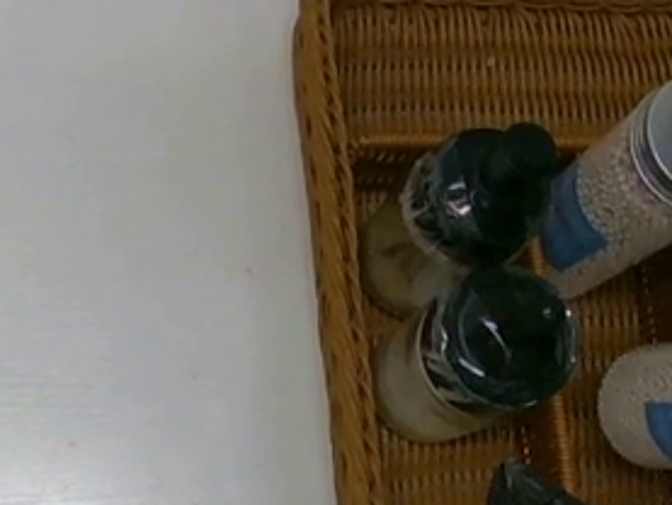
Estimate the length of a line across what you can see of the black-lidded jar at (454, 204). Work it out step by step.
True span ≈ 5.4 cm
Edge pixels: (427, 154), (487, 266)
Span in pixels = √((487 - 427)² + (266 - 154)²) = 127 px
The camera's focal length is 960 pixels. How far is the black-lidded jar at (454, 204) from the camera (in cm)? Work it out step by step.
Depth = focal length × true span / span in pixels = 960 × 5.4 / 127 = 40.8 cm
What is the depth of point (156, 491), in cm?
47.4
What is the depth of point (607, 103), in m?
0.55
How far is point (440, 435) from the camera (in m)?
0.46
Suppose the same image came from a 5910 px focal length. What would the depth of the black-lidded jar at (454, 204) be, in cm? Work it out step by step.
Depth = focal length × true span / span in pixels = 5910 × 5.4 / 127 = 251.3 cm
